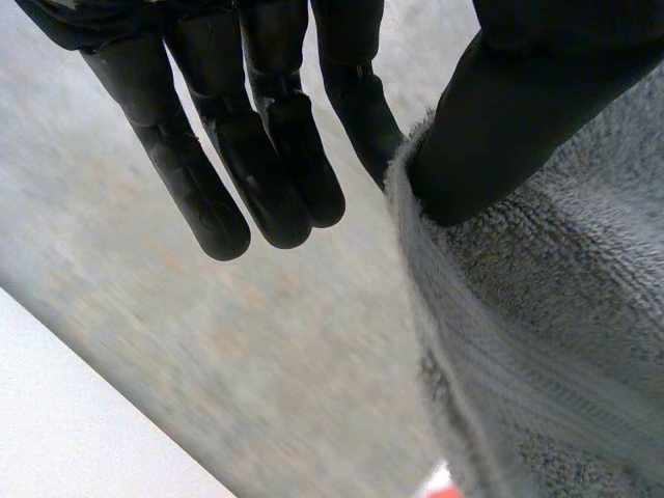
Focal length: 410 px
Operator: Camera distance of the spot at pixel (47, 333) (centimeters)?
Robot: The spot at pixel (47, 333) sits about 67.9 centimeters away.
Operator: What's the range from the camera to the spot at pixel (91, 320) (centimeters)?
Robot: Looks like 69.1 centimeters.
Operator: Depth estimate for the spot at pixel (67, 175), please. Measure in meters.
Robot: That's 0.709 meters.
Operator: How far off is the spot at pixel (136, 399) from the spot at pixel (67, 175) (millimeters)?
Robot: ~407 millimeters
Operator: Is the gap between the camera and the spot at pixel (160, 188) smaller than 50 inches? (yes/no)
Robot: Yes
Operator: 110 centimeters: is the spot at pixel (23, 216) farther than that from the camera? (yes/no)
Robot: No
